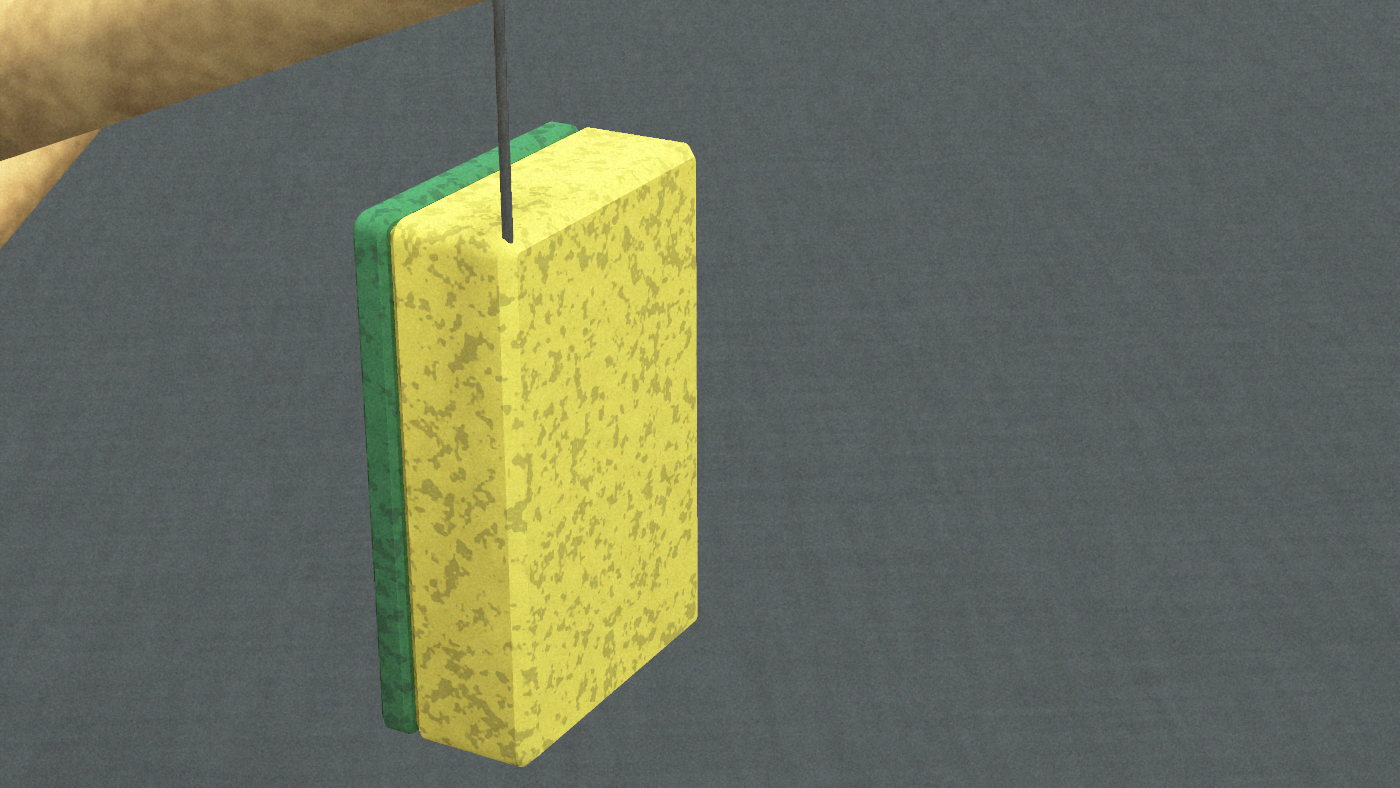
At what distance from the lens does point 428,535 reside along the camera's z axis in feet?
1.248

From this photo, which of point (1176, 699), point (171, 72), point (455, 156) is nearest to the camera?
point (171, 72)

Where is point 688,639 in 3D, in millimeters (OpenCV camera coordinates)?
(-3, 56, 571)

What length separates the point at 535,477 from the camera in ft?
1.223

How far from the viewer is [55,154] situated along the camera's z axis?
26.5 centimetres

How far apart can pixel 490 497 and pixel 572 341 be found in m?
0.027

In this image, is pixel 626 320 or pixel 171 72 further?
pixel 626 320

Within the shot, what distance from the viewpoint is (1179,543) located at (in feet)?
2.016

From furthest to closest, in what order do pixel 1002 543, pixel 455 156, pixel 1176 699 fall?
pixel 455 156 → pixel 1002 543 → pixel 1176 699

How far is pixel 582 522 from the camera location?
15.29 inches

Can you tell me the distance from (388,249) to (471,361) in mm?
21

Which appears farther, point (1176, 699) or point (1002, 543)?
point (1002, 543)

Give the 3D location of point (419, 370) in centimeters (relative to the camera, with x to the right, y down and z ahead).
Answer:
(-4.2, -0.3, 37.0)

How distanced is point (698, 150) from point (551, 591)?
21.23 inches

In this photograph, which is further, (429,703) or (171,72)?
(429,703)

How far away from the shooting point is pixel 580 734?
53.3cm

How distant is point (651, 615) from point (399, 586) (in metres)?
0.048

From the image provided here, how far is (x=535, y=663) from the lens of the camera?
0.383m

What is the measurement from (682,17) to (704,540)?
0.507 m

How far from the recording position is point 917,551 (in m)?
0.611

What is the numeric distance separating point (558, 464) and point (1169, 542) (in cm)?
27.5

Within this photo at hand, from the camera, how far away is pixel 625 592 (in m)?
0.406

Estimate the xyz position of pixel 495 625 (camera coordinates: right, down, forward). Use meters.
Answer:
(-0.031, 0.035, 0.380)
